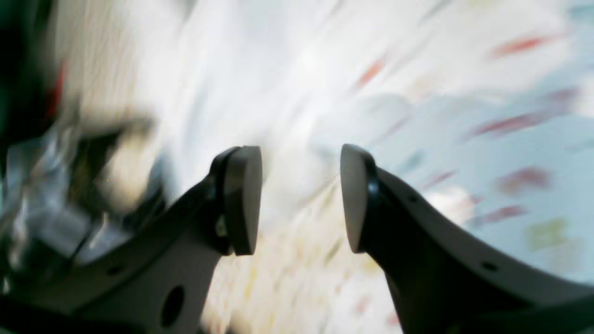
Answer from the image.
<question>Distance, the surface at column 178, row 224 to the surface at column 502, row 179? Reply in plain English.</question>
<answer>The distance of the surface at column 178, row 224 from the surface at column 502, row 179 is about 0.144 m.</answer>
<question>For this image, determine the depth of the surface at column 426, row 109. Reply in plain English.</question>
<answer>Looking through the camera, the surface at column 426, row 109 is about 0.140 m away.</answer>
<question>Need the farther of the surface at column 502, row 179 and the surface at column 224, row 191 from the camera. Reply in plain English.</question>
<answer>Seen from the camera, of the surface at column 502, row 179 and the surface at column 224, row 191 the further one is the surface at column 502, row 179.</answer>
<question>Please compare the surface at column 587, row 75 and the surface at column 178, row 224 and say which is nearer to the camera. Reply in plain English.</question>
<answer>Comparing how far the surface at column 587, row 75 and the surface at column 178, row 224 are from the camera, the nearer is the surface at column 178, row 224.</answer>
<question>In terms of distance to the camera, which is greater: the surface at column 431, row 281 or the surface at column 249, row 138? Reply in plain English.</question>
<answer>As for the surface at column 431, row 281 and the surface at column 249, row 138, the farther away is the surface at column 249, row 138.</answer>
